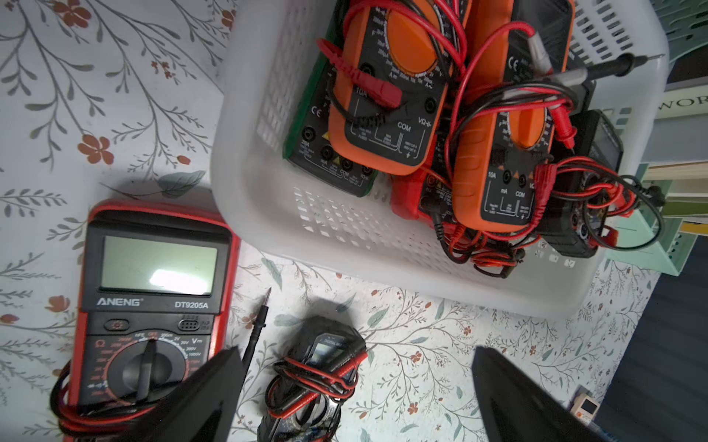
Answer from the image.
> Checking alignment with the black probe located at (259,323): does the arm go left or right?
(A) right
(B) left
(B)
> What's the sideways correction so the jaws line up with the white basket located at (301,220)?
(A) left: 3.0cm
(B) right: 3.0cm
(A)
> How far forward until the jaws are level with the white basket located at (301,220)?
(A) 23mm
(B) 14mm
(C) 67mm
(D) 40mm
(C)
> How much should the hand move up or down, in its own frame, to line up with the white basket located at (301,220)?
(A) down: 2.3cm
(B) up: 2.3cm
(B)
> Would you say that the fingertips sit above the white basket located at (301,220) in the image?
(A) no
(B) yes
(A)
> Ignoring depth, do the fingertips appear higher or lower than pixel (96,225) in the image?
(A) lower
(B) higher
(A)
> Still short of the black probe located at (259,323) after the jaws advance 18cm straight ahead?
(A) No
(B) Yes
(A)
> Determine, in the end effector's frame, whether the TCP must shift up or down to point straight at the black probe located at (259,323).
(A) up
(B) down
(B)
